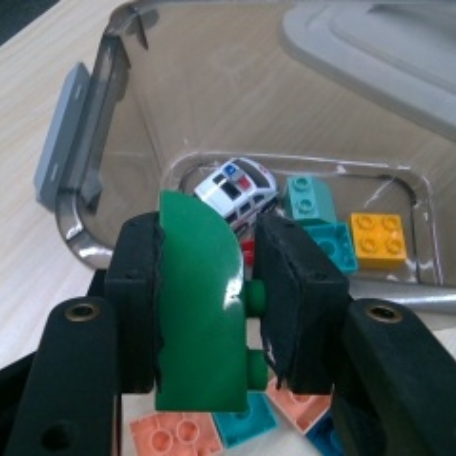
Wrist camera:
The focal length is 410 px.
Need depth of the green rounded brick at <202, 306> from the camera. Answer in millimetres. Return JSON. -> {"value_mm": 92}
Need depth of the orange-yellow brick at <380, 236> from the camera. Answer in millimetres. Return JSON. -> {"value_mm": 265}
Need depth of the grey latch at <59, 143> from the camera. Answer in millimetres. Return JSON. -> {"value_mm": 210}
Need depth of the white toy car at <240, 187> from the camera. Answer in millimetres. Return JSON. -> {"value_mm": 270}
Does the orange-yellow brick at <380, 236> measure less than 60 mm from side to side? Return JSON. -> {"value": true}
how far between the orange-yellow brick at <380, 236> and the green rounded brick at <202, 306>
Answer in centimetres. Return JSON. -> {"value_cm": 21.5}
